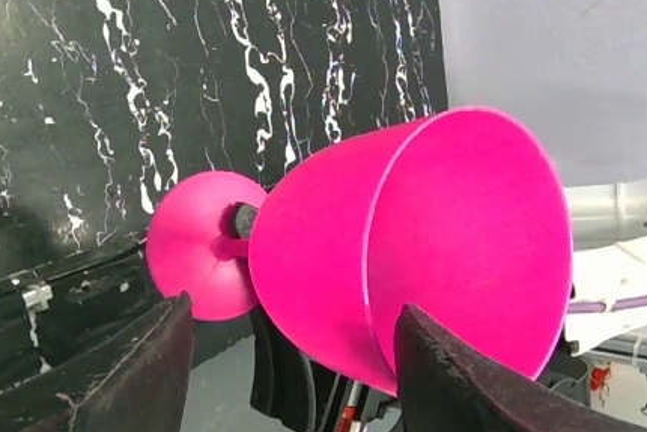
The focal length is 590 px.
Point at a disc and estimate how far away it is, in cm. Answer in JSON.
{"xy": [193, 250], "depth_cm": 28.3}
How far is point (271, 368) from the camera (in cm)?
31.9
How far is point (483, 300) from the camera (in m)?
0.186
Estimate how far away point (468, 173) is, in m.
0.179
